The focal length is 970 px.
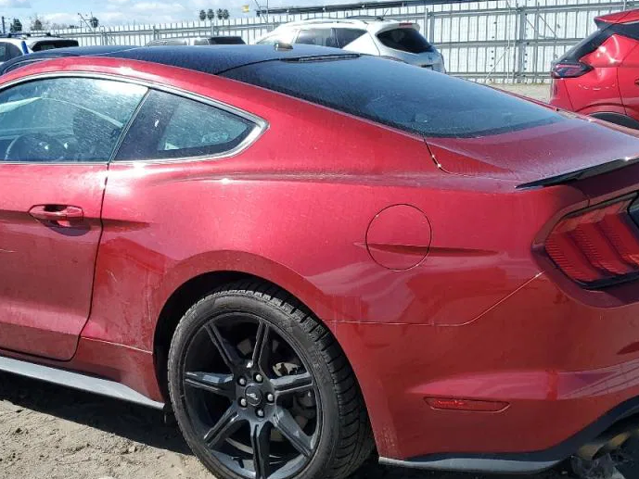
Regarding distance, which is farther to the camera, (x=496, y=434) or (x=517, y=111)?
(x=517, y=111)

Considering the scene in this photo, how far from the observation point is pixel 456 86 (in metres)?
3.93

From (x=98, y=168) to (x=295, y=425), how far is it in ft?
4.10

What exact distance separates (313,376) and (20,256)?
4.69 ft

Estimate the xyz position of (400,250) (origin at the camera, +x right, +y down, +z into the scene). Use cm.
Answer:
(24, 3, 289)

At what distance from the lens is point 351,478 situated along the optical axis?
3.52 meters

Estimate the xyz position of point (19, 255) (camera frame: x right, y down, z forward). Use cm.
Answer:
(-120, 6, 379)

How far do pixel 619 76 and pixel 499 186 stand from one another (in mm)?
5523

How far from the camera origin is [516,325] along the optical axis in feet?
9.09

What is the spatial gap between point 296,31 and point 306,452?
48.1ft

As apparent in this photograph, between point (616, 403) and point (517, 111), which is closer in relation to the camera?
point (616, 403)

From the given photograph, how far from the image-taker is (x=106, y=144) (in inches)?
145

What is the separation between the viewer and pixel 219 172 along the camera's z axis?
3.29 meters

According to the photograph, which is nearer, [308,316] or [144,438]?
[308,316]

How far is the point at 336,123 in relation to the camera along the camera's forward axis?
10.5 ft

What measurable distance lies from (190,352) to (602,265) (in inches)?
55.0

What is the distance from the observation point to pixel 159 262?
3360 millimetres

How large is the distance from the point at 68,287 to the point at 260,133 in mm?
1021

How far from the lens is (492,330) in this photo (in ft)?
9.18

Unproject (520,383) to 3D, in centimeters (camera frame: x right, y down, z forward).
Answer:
(58, 41, 280)

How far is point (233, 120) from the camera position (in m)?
3.39
